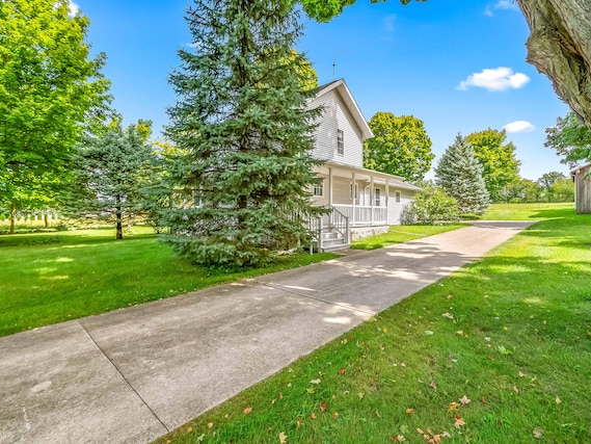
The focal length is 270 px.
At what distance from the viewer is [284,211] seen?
24.9 feet

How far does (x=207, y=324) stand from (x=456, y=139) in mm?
34797

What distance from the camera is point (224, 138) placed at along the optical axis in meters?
6.85

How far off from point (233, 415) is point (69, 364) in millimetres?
2151

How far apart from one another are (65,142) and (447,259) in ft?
55.1

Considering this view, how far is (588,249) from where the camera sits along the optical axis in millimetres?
8801

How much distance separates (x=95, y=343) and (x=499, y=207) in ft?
166

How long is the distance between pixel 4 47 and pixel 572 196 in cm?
7086

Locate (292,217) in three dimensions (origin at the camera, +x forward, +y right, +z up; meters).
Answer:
(8.33, -0.09, 0.13)

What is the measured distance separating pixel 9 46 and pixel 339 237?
52.1 ft

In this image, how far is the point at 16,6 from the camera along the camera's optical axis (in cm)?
1250

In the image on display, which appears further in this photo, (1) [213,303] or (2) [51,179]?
(2) [51,179]

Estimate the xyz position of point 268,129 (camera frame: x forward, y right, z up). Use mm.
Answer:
(7049, -689, 2384)

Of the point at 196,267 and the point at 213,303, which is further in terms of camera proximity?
the point at 196,267

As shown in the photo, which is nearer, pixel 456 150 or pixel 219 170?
pixel 219 170

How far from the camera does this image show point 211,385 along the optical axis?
104 inches

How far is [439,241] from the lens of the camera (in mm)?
12205

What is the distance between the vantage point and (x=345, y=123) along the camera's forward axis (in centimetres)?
1576

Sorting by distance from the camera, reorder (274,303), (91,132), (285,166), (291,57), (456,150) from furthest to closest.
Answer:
1. (456,150)
2. (91,132)
3. (291,57)
4. (285,166)
5. (274,303)

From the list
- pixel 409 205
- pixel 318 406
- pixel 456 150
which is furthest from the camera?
pixel 456 150

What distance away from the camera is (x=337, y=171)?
1328cm

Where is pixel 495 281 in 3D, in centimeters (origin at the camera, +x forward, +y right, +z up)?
(588, 437, -129)

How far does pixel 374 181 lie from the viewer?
1786cm
